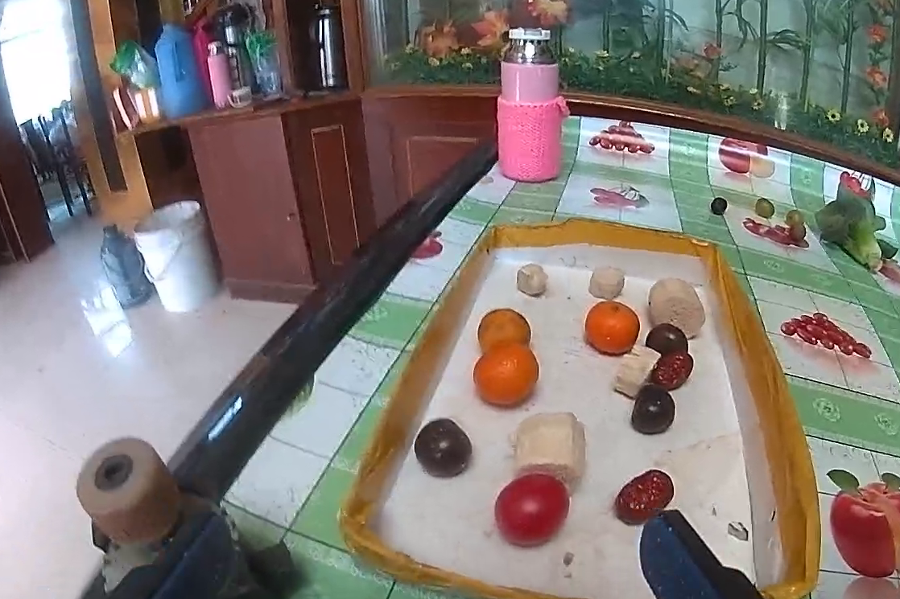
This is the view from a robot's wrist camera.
If the photo is trimmed a little at a time from the bottom, which of the red tomato located at (533, 500) or the pink knitted jar gets cut off first?
the red tomato

Which word should not go in the gap of 'in real life, the pink knitted jar is ___ than the red tomato located at (533, 500)', smaller or bigger?
smaller

Leaving out the nearer of the dark round fruit located at (443, 449) and the pink knitted jar to the camera, is the dark round fruit located at (443, 449) the one left?
no

If a flash went off at the camera, which object would its light reach first, the pink knitted jar or the red tomato located at (533, 500)?
the red tomato

Would the pink knitted jar fit inside a box that only just holds the dark round fruit located at (443, 449)?
no

